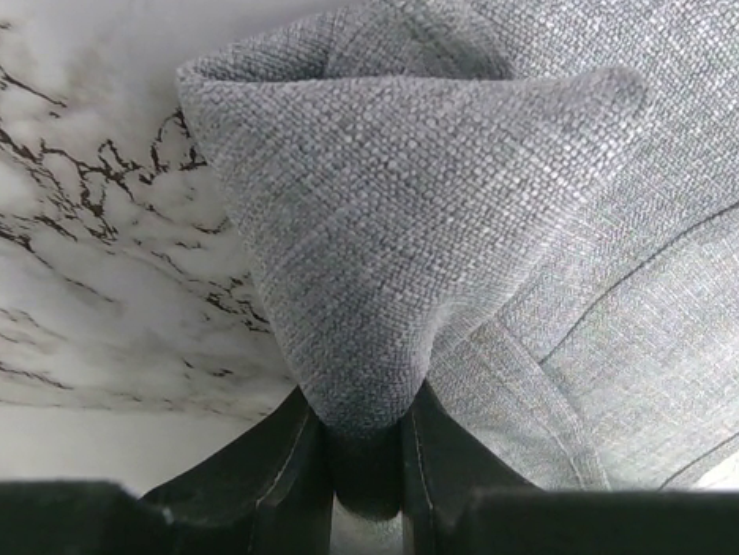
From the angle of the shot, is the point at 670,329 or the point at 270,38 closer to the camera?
the point at 270,38

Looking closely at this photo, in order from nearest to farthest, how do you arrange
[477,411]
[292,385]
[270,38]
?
1. [270,38]
2. [292,385]
3. [477,411]

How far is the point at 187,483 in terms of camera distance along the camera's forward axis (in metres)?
0.080

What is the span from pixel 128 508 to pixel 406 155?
68mm

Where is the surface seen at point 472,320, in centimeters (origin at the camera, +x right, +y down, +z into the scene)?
(2.2, 0.9, 12.8)

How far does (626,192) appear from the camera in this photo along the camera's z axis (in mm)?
141

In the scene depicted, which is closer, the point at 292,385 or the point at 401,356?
the point at 401,356

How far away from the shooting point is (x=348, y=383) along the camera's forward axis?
11.1 cm

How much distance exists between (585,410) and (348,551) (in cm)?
8.9

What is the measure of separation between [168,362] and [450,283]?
6.8 centimetres

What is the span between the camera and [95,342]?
0.126 meters

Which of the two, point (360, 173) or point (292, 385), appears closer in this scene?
point (360, 173)

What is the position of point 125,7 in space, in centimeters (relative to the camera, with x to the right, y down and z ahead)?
(-3.4, -3.7, 8.8)

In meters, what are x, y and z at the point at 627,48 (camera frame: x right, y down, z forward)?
(0.048, -0.042, 0.113)

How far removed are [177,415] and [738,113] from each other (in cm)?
14.4

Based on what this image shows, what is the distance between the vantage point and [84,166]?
10.1cm

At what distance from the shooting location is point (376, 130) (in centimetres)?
9.4

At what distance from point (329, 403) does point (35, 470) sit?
0.275 feet

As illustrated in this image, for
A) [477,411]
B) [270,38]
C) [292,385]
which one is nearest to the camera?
[270,38]

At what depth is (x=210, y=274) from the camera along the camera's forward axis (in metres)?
0.123

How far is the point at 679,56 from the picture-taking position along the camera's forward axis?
0.118 m

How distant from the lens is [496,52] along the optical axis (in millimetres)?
105

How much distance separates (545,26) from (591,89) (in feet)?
0.051
